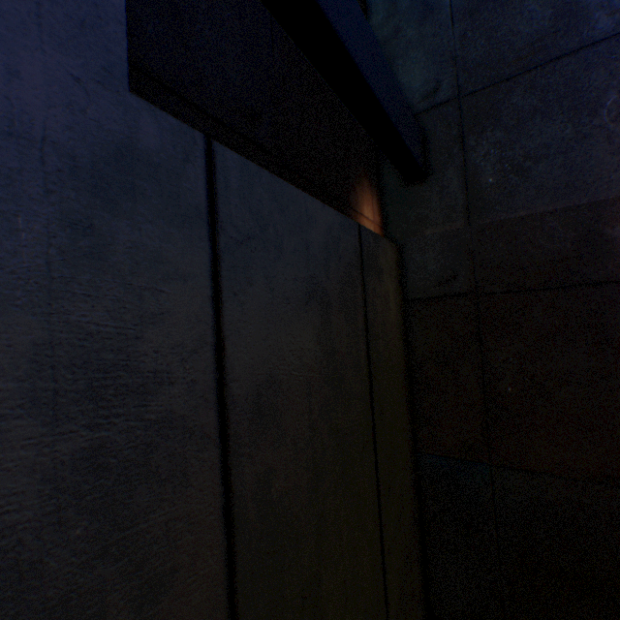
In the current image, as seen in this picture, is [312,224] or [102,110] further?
[312,224]

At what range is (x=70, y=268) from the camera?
51 cm

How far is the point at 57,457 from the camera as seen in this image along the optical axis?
477mm

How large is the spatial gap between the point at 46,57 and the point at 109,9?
0.64 ft

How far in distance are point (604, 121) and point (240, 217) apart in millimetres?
1941

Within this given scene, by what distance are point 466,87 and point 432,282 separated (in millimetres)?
1197

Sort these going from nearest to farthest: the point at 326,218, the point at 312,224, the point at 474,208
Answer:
1. the point at 312,224
2. the point at 326,218
3. the point at 474,208

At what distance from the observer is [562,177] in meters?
1.65

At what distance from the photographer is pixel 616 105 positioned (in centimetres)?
153

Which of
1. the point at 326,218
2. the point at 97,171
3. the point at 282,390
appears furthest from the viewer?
the point at 326,218

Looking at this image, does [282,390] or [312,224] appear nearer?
[282,390]

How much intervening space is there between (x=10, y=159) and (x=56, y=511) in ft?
1.74

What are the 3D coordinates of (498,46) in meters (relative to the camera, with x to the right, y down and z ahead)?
(1.10, -1.54, 1.80)

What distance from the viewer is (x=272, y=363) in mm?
918

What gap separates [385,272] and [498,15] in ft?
5.34

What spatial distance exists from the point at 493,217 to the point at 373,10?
69.5 inches

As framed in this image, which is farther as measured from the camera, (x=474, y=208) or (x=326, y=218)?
(x=474, y=208)

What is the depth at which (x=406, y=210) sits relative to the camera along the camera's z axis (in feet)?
6.86

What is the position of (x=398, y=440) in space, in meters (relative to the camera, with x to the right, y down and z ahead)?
(0.52, 0.76, 1.81)

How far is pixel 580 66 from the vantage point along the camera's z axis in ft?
5.27

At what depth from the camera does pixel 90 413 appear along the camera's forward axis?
518 mm

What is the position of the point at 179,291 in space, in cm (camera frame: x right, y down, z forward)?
(-28, -4, 68)

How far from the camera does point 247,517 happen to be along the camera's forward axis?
2.59ft
